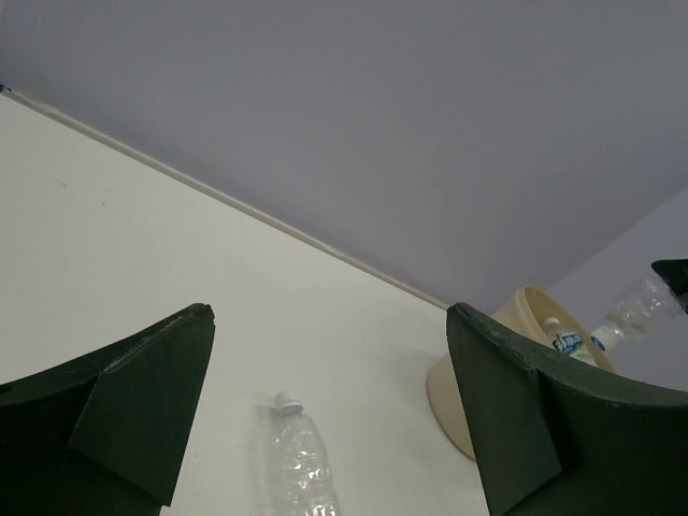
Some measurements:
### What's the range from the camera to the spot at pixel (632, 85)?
74.6 centimeters

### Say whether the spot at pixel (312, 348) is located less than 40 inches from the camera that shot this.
yep

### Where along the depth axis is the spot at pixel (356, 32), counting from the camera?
64.2 centimeters

